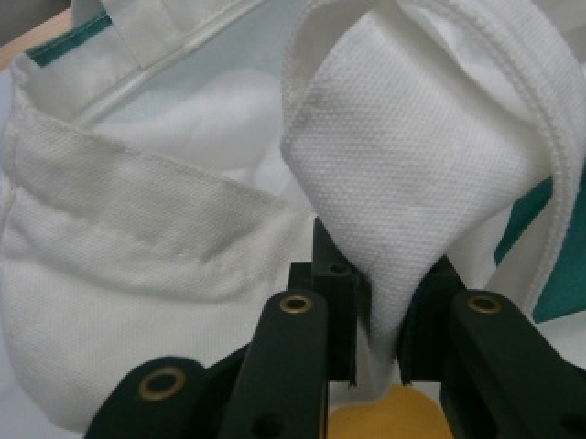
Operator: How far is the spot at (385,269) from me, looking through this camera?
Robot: About 0.085m
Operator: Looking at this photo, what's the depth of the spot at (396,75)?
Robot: About 0.079m
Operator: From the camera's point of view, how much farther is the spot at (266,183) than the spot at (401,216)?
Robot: About 0.143m
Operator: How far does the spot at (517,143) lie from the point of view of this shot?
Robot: About 0.077m
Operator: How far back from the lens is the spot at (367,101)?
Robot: About 0.079m
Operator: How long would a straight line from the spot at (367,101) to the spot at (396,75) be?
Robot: About 0.008m
